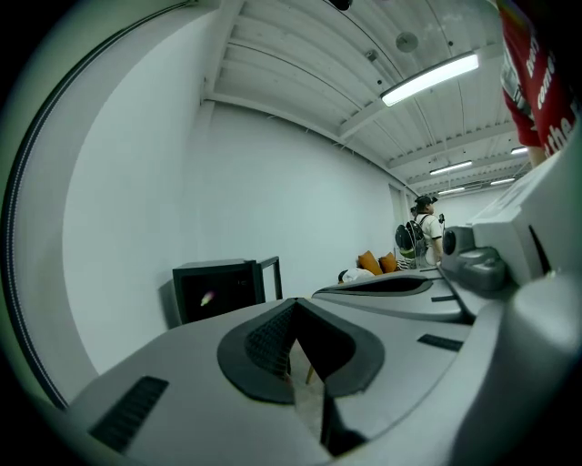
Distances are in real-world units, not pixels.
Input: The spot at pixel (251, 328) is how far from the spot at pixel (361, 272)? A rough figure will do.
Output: 75 inches
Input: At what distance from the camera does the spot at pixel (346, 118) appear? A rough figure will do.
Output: 67 inches
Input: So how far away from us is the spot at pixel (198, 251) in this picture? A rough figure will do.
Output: 39 inches
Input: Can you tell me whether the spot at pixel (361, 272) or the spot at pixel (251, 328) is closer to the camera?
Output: The spot at pixel (251, 328)
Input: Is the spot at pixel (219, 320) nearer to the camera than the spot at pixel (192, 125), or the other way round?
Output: The spot at pixel (219, 320)
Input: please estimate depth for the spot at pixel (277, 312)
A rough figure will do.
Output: 3 inches
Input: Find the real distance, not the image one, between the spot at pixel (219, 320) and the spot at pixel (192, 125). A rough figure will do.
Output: 67 inches
